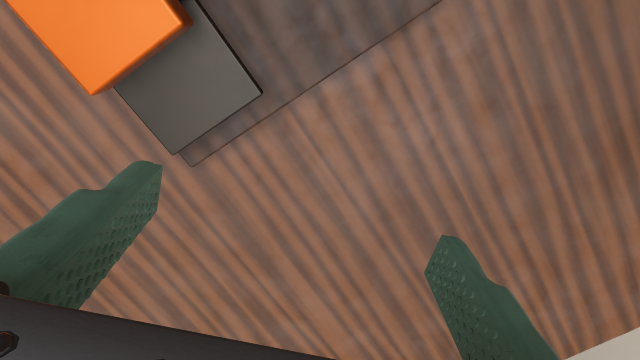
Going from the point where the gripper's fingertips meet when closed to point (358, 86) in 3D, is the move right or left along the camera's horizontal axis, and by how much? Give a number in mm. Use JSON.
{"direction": "right", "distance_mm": 41}

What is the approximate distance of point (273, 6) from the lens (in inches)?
11.98

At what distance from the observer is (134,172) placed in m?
0.13

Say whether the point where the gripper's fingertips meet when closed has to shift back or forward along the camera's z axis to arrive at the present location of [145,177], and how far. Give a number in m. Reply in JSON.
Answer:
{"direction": "back", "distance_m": 0.023}

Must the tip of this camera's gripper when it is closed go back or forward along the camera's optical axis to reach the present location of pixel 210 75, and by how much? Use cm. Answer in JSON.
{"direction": "forward", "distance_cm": 16.1}

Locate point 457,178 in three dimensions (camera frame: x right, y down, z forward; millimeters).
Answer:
(137, -1, 381)

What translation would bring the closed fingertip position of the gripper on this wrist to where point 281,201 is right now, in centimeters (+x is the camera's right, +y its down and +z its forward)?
(-3.2, 0.5, 23.5)

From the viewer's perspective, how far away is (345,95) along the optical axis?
346 mm

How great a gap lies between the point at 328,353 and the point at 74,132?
0.37 metres

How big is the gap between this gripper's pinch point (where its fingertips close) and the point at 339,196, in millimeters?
236

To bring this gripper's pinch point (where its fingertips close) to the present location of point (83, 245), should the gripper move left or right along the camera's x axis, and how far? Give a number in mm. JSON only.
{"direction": "left", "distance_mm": 49}

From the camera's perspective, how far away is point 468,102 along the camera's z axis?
0.35 m

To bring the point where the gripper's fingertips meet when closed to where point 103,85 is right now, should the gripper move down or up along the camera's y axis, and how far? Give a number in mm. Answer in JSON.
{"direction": "up", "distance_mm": 84}

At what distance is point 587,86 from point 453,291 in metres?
0.31

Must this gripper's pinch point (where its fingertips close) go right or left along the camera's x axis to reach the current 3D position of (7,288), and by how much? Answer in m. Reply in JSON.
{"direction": "left", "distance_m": 0.051}

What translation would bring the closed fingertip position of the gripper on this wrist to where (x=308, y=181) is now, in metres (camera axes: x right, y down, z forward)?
(-0.004, -0.015, 0.227)

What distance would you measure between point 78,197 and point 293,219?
29.4 centimetres

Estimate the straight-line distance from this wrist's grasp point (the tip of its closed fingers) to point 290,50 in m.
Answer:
0.21

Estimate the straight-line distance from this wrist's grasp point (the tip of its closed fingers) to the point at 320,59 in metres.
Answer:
0.21

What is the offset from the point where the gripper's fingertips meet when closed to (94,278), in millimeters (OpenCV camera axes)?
(-53, 9, -50)
